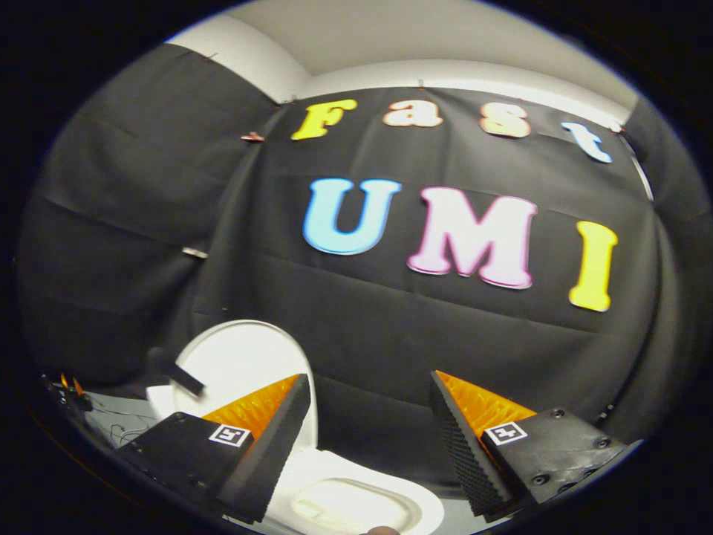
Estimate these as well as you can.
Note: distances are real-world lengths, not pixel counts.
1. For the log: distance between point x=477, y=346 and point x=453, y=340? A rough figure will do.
Close to 8 cm.
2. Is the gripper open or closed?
Open
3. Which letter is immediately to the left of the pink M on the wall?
The blue U
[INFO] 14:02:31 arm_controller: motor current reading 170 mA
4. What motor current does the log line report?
The log line reports a motor current of 170 mA.
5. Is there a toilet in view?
Yes, there is a white toilet in view.
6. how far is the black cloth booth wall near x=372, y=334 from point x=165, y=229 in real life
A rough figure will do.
My estimate is 95 cm.
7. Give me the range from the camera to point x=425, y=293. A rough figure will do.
The depth is 69 cm.
